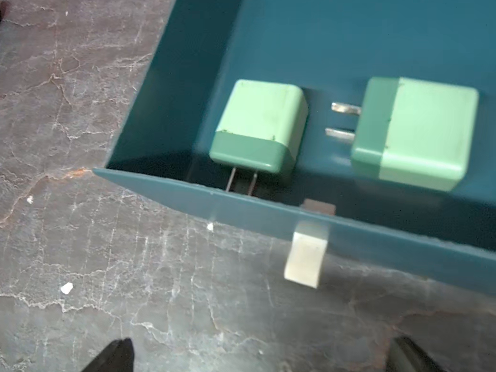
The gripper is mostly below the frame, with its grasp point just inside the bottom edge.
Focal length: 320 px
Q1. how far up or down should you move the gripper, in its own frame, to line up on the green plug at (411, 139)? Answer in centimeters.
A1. 4.0 cm up

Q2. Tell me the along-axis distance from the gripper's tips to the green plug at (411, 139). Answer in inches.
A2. About 2.6 in

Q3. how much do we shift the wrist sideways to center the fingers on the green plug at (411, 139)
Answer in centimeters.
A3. 6.6 cm to the right

